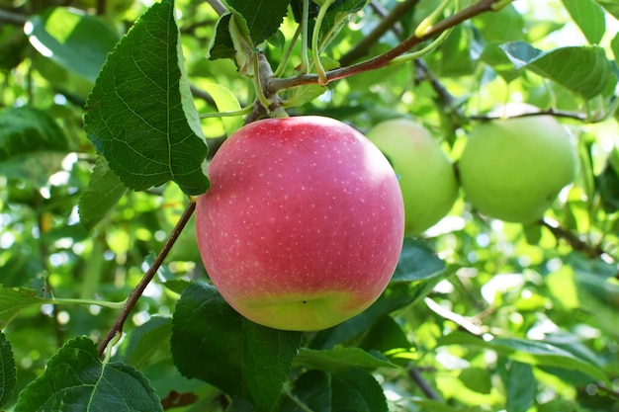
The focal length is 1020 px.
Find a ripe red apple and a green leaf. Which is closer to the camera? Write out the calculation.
Ripe red apple: at (301, 221), depth ≈ 37.5 cm
Green leaf: at (530, 352), depth ≈ 50.8 cm
Comparison: 37.5 < 50.8
Answer: ripe red apple
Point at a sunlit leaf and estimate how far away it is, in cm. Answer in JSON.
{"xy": [566, 66], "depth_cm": 52.3}
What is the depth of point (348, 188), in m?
0.38
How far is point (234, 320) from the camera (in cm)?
44.5
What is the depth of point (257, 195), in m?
0.38
